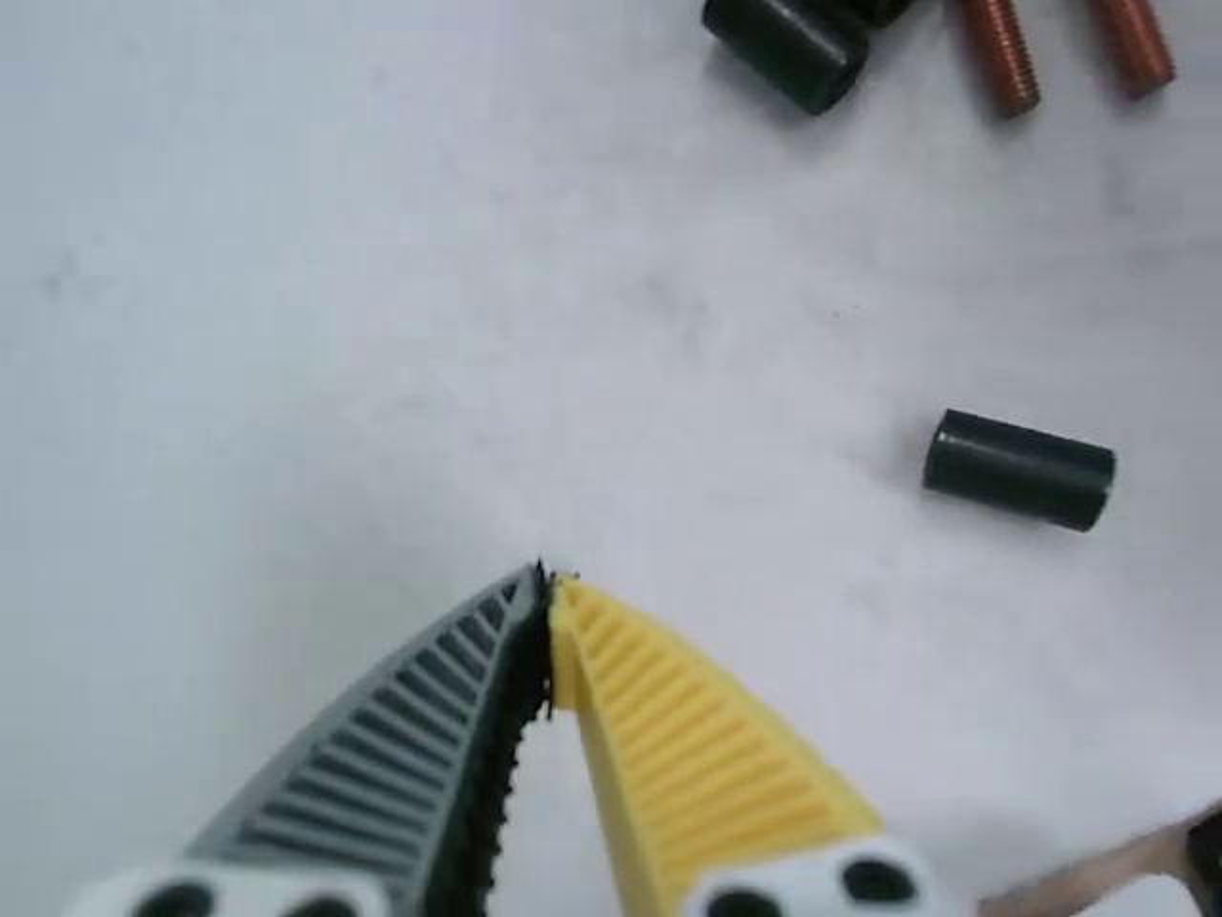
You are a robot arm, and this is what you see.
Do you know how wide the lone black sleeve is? Maybe 0.7 inches.
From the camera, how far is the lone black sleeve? Roughly 6.8 inches.
